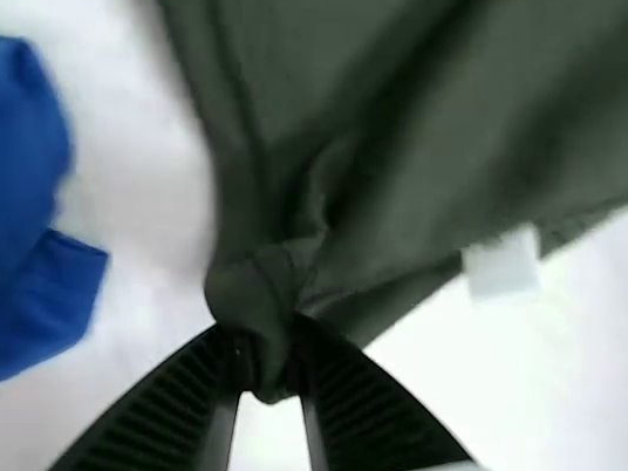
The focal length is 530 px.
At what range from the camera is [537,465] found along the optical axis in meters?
0.17

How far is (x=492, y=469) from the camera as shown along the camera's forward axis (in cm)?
17.5

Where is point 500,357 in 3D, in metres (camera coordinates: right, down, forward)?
(0.056, 0.037, 0.159)

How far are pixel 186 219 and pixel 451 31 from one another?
0.08m

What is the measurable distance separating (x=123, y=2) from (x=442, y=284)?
105 millimetres

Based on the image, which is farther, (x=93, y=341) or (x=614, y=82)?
(x=93, y=341)

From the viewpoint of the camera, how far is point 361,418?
92 millimetres

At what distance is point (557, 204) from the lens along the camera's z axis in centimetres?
13.1

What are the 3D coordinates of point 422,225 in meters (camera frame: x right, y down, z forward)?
(0.027, -0.002, 0.133)

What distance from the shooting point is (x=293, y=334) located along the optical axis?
12.4cm

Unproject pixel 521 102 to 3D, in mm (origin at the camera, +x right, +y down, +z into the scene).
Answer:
(50, -32, 129)

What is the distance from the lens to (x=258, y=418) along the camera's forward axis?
0.544 ft

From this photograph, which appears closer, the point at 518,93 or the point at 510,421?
the point at 518,93

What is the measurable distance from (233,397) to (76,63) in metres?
0.09

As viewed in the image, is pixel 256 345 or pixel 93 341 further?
pixel 93 341

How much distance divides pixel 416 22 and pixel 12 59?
9.2cm

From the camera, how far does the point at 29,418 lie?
0.17 metres

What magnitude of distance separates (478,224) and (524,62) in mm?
39

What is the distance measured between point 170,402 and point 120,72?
80 millimetres

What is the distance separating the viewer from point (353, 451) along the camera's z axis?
8.5 cm

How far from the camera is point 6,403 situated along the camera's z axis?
0.533ft
